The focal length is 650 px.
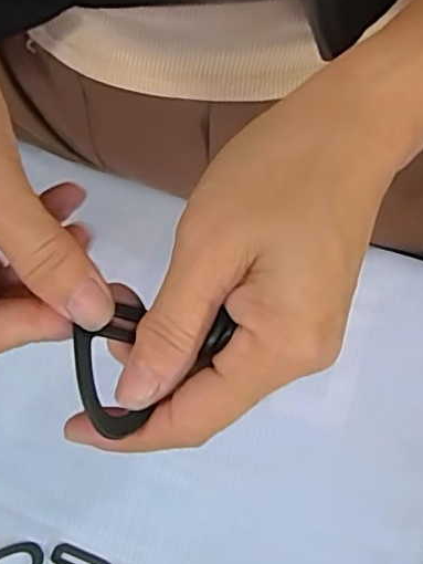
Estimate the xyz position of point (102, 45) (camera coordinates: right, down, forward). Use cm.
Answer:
(-5.1, -10.8, 30.2)

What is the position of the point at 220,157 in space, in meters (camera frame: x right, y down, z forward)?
(0.002, -0.036, 0.194)

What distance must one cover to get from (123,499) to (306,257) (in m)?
0.251

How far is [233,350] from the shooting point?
18.9 cm

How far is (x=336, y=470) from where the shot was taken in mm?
399

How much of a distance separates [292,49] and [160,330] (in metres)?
0.152

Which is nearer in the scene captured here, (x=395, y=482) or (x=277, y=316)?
(x=277, y=316)

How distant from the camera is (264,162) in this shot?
0.186 m

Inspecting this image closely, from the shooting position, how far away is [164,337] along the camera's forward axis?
0.191 m

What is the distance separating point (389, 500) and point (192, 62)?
27.5 cm

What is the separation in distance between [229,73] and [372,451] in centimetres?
24.1

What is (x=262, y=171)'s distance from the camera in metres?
0.185

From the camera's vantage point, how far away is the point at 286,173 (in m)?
0.182

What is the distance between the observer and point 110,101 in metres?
0.330

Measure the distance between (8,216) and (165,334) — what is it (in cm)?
5.6

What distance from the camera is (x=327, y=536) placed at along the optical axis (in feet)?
1.271

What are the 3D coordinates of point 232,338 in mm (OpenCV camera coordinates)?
(6, 17, 191)

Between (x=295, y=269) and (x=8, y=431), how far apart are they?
0.870ft

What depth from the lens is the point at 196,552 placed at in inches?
14.77
